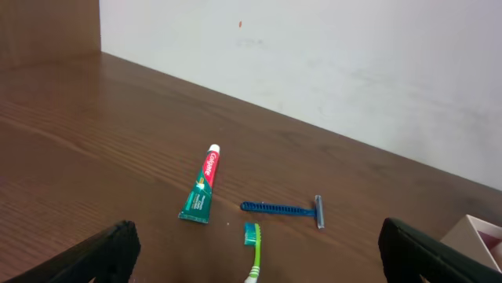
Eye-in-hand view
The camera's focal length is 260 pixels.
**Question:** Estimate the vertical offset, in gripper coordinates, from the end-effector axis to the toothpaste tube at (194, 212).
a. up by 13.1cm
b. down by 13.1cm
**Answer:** b.

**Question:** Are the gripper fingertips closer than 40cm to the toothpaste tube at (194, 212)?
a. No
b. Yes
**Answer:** b.

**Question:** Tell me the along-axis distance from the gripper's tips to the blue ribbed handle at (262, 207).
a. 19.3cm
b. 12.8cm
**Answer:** a.

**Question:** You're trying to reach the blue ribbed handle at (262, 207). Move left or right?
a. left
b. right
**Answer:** b.

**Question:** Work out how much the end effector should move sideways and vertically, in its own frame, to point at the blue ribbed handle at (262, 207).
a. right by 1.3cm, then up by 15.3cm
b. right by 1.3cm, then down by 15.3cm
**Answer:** b.

